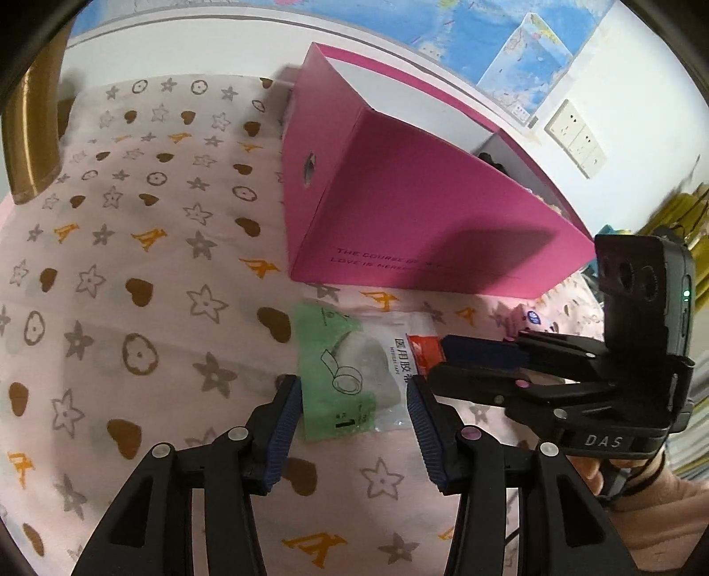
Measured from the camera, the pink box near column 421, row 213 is 12.4cm away.
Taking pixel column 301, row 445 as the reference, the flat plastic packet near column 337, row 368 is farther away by 2.2cm.
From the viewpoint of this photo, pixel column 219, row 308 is 12.6cm away.
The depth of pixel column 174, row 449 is 6.3cm.
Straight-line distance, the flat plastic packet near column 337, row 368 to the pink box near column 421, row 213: 8.6cm.
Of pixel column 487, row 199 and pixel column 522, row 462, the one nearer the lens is pixel column 522, row 462.
